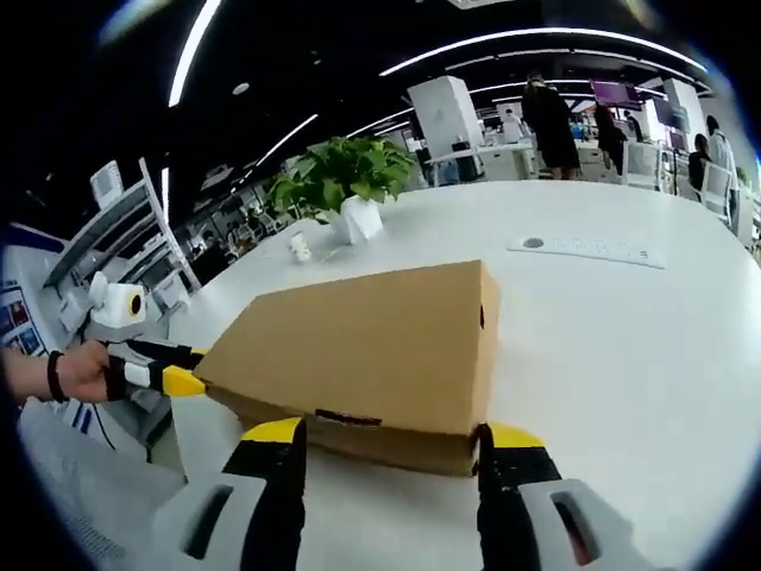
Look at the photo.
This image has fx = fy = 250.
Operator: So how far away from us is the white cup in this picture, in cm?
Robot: 68.6
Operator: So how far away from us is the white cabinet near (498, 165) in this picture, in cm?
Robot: 245.4
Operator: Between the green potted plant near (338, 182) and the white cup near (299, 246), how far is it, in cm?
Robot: 23.7
